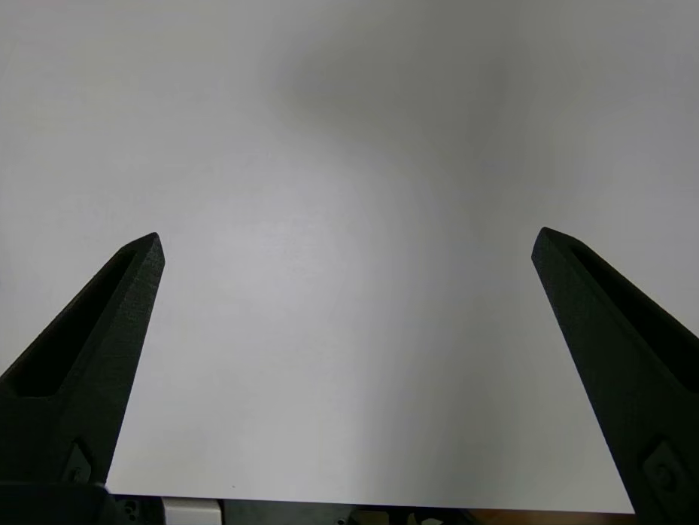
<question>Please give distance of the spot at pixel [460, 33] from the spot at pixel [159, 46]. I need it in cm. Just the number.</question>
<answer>16.0</answer>
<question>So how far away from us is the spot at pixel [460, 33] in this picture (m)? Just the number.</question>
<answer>0.260</answer>
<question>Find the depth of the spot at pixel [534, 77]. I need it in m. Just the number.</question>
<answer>0.268</answer>
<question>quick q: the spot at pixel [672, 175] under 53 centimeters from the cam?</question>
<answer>yes</answer>
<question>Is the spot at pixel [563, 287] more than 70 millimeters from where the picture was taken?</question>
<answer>yes</answer>
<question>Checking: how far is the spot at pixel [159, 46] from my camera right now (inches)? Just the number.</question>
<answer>10.1</answer>
